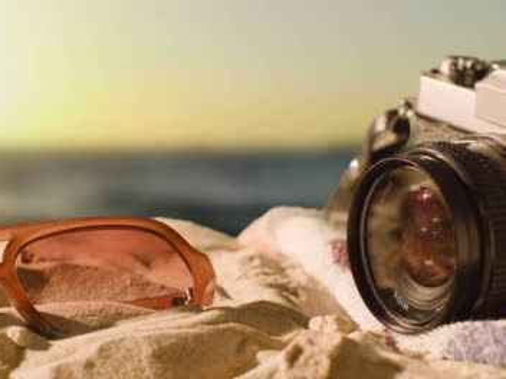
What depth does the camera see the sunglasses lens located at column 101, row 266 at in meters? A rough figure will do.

0.46 m

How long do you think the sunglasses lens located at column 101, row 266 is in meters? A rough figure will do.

0.06 m

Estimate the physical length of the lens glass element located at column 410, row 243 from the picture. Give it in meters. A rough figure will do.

0.05 m

